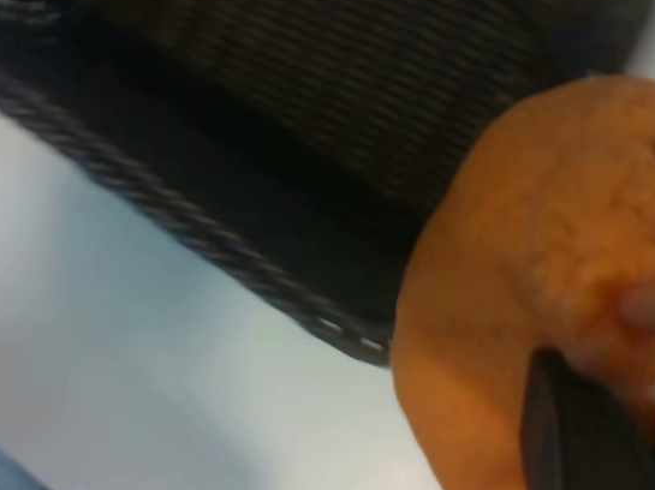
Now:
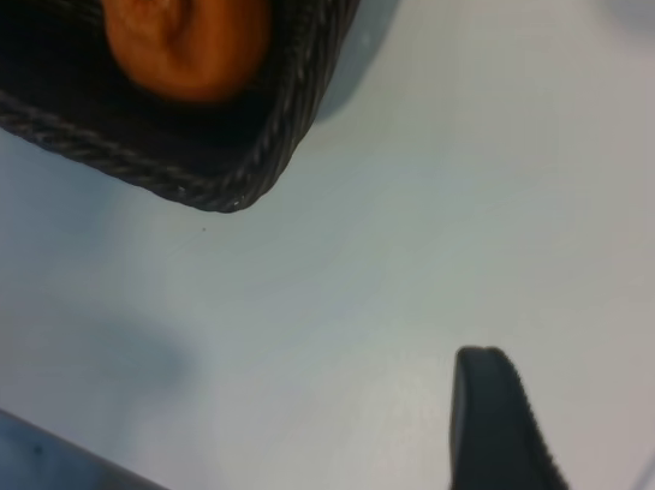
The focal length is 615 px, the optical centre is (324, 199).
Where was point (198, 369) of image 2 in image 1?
[248, 478]
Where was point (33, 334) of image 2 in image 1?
[66, 395]
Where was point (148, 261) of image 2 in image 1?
[213, 341]
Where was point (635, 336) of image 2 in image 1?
out of view
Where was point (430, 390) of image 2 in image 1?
out of view
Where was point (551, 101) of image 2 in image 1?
out of view
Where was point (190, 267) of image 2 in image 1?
[260, 358]
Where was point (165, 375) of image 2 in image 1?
[208, 476]
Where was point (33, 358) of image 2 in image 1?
[61, 422]
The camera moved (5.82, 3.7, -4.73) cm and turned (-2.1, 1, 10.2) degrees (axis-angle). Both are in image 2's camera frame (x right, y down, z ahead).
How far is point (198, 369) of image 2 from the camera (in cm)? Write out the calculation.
Same point in image 1: (248, 478)
Lens distortion: small
Without the rotation = (248, 478) rotated by (2.1, -1, -10.2) degrees = (286, 462)
Parallax in y = 462 − 369 = 93 px
Pixels from centre = 462 − 199 = 263 px
Depth = (focal length × move down − pixels from centre × move ahead) / parallax = (615 × 3.7 − 263 × (-4.73)) / 93 = (2275.5 − (-1243.99)) / 93 = 3519.49 / 93 = 37.8 cm
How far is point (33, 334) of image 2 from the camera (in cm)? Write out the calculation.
Same point in image 1: (66, 395)
Lens distortion: small
Without the rotation = (66, 395) rotated by (2.1, -1, -10.2) degrees = (93, 415)
Parallax in y = 415 − 334 = 81 px
Pixels from centre = 415 − 199 = 216 px
Depth = (focal length × move down − pixels from centre × move ahead) / parallax = (615 × 3.7 − 216 × (-4.73)) / 81 = (2275.5 − (-1021.68)) / 81 = 3297.18 / 81 = 40.7 cm
